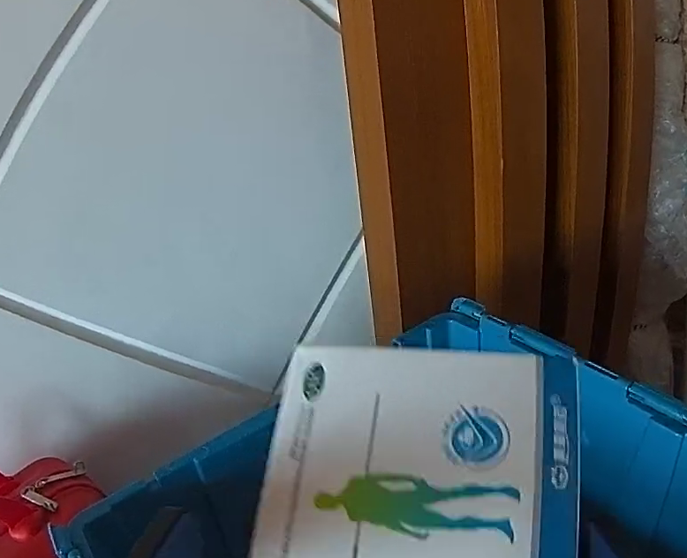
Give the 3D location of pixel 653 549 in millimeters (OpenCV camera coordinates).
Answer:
(256, 215, 353)

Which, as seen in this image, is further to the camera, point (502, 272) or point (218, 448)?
point (502, 272)

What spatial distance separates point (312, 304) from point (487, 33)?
1.246 feet

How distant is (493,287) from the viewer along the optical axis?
25.04 inches

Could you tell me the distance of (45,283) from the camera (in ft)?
1.58

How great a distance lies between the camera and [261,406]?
0.68 metres

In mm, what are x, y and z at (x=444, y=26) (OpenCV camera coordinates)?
(98, -265, 514)

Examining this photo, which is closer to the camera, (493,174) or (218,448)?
(218,448)

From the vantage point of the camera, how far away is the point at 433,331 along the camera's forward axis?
486 mm

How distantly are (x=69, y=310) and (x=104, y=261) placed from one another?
61mm

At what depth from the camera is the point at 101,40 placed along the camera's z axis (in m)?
0.44

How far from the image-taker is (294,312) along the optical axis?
662 mm

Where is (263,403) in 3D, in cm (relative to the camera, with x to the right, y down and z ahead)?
(-10.3, 15.6, 67.6)

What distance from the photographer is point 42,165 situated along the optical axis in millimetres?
450

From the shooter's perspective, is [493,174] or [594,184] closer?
[493,174]

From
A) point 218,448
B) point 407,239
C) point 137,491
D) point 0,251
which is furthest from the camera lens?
point 407,239

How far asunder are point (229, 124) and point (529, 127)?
0.32 meters

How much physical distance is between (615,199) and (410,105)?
402 millimetres

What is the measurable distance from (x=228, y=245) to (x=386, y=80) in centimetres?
24.1

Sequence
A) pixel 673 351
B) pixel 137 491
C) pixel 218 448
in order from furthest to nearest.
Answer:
pixel 673 351 > pixel 218 448 > pixel 137 491

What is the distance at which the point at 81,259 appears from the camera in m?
0.50

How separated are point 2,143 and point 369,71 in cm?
35.0

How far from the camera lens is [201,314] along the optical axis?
0.59m
